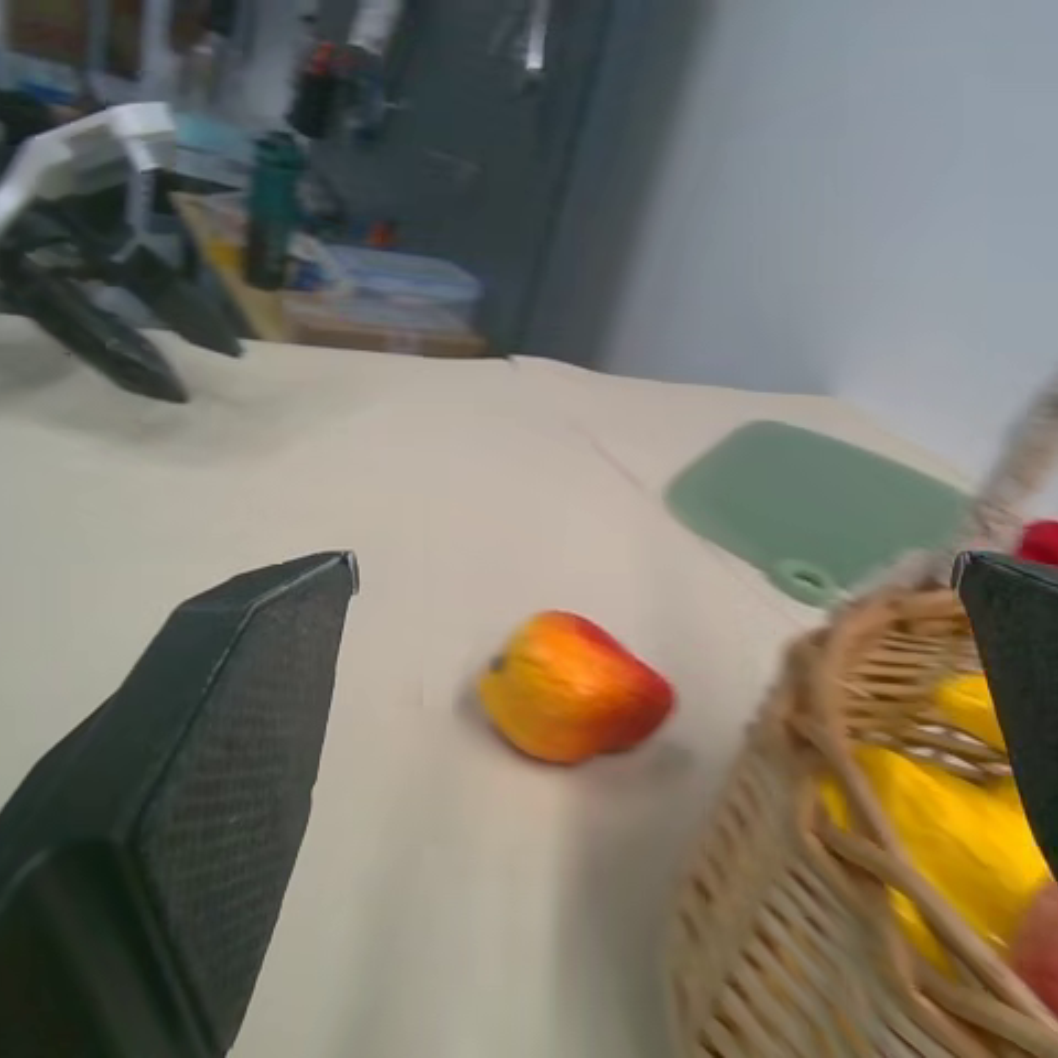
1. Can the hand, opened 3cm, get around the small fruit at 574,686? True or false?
False
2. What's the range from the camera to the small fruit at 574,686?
Estimated at 11.6in.
